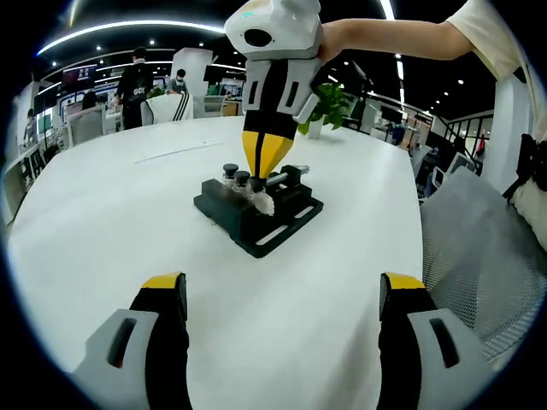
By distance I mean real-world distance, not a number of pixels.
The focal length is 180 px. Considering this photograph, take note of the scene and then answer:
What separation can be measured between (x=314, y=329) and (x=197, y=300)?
0.101m

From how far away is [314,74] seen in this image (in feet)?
0.436

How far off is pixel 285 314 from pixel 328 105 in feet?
2.533

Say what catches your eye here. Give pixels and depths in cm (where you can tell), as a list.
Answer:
- vise (261,213): 19.7 cm
- mesh chair (479,257)

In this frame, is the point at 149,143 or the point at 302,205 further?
the point at 149,143

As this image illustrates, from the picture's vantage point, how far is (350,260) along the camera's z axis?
192mm

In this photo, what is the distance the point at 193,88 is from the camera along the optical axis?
159.88 inches

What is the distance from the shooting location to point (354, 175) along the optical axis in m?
0.453

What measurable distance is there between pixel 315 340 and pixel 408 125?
6620 millimetres

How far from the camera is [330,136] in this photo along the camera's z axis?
98.9 cm

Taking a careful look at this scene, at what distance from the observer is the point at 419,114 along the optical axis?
4335 millimetres

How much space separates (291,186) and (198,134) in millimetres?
514

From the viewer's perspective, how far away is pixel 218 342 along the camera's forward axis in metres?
0.096

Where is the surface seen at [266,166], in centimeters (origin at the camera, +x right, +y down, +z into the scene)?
(-1.3, -3.1, 17.1)

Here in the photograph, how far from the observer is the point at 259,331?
0.364ft

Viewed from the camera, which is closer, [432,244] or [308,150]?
[432,244]

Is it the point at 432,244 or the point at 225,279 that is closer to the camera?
the point at 225,279

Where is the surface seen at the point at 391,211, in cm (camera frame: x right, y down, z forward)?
(22.2, 2.5, 31.4)
